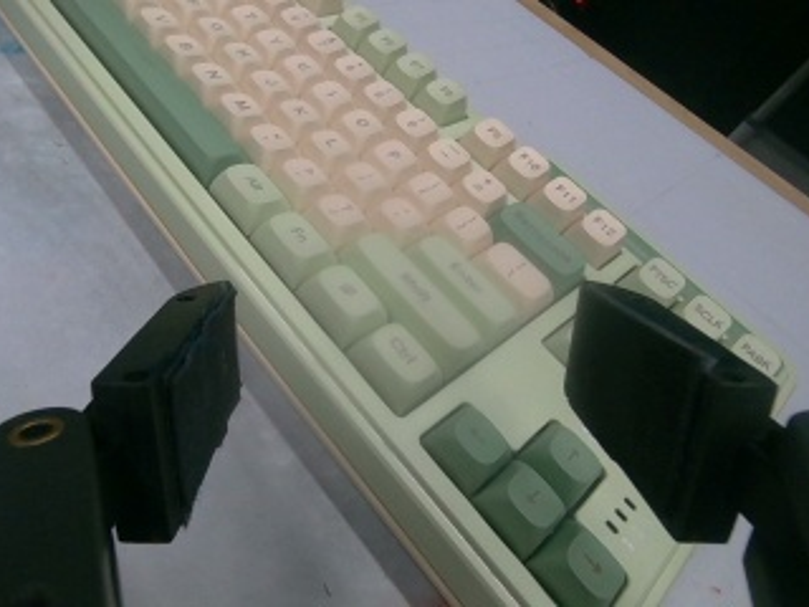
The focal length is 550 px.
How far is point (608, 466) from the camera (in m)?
0.151
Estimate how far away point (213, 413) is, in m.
0.086
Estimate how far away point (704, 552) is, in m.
0.174
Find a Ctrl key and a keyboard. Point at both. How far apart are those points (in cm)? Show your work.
Ctrl key: pixel (393, 360), depth ≈ 14.5 cm
Keyboard: pixel (403, 236), depth ≈ 17.7 cm
Gap in the image plane ≈ 3.7 cm
Depth gap = 17.7 - 14.5 = 3.2 cm
Straight-line distance = sqrt(gap in the image plane^2 + depth gap^2) = sqrt(3.7^2 + 3.2^2) = 4.9 cm
